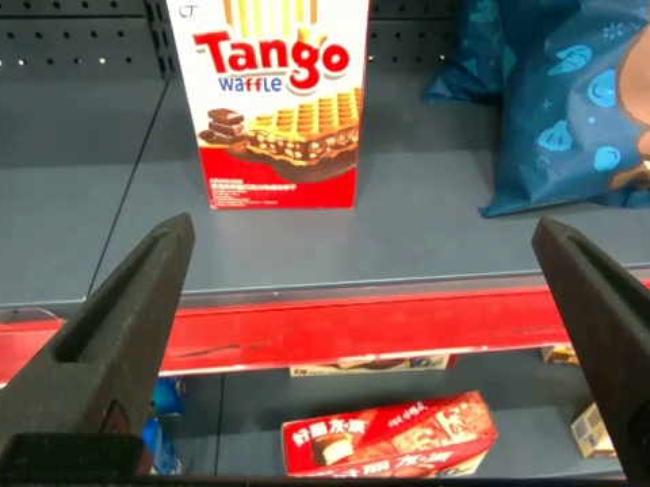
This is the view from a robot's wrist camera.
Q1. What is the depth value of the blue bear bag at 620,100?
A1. 25.8 centimeters.

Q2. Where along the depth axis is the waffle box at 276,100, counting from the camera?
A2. 24.8 centimeters.

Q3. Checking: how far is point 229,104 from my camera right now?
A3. 24.9 centimeters.

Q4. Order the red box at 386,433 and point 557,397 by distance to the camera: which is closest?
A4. The red box at 386,433.

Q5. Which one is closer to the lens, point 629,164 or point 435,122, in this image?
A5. Point 629,164.

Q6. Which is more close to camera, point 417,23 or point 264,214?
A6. Point 264,214.

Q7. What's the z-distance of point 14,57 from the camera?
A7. 42.7 centimeters.

